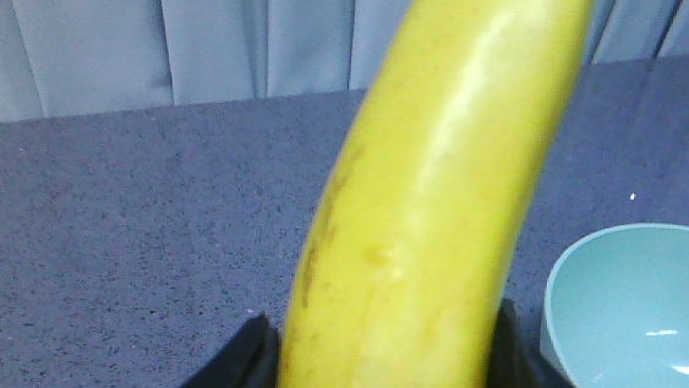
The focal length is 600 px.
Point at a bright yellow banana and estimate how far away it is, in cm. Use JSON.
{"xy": [416, 274], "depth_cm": 9.6}
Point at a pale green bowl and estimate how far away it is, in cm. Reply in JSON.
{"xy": [667, 346], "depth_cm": 40.2}
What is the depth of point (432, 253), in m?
0.097
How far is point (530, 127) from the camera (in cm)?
10.5
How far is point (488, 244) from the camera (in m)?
0.101
